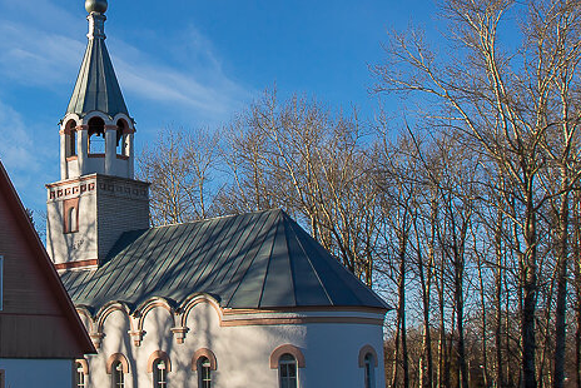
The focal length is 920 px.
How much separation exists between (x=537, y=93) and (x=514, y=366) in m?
22.9

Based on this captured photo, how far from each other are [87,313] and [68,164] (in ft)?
24.8

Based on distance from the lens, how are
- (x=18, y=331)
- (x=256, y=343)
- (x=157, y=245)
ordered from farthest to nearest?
(x=157, y=245) > (x=256, y=343) > (x=18, y=331)

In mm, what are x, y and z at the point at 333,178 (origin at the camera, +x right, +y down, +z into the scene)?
(1772, -670, 39221)

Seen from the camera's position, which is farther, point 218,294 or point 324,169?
point 324,169

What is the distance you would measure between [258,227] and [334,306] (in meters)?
4.46

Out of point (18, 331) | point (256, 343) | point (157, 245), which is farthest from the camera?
point (157, 245)

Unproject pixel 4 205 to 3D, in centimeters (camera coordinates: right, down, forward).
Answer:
(-660, 29, 2070)

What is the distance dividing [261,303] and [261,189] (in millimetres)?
14589

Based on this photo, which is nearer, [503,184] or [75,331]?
[75,331]

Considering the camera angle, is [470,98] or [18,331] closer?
[18,331]

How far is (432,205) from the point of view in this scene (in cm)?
3916

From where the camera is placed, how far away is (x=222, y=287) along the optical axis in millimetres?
28931

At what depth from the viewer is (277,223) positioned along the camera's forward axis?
30089 mm

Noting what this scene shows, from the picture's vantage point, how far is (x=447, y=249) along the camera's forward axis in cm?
3981

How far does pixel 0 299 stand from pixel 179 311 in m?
9.26

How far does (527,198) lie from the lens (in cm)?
2872

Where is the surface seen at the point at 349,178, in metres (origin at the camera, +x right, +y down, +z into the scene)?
(2.44, -0.67, 39.14)

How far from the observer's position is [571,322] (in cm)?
4407

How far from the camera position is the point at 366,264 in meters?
39.3

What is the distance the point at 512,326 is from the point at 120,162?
799 inches

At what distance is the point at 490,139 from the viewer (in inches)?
1168

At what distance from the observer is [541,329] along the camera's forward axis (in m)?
45.8
